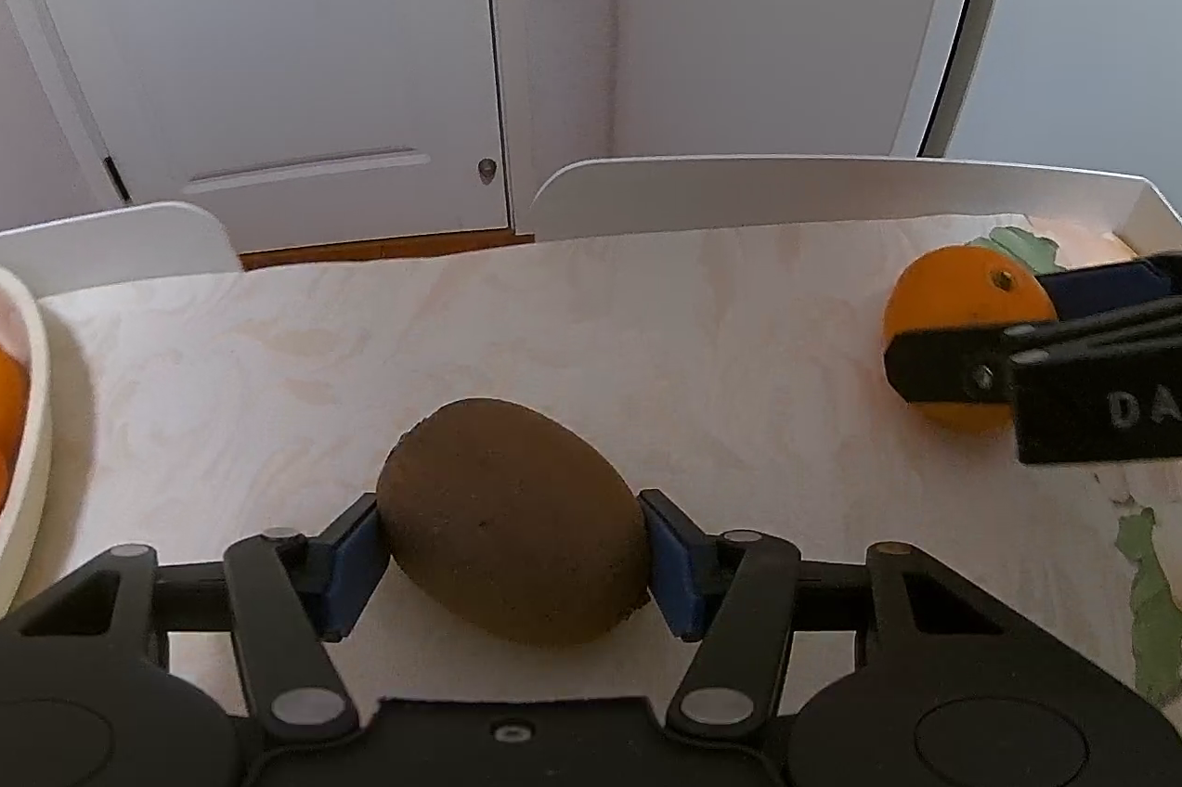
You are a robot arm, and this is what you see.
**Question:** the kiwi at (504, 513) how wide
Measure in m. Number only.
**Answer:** 0.059

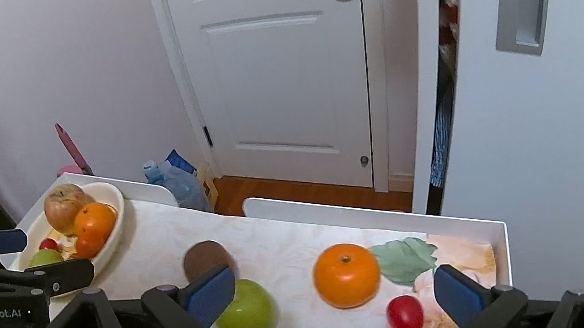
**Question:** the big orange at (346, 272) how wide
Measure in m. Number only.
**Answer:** 0.056

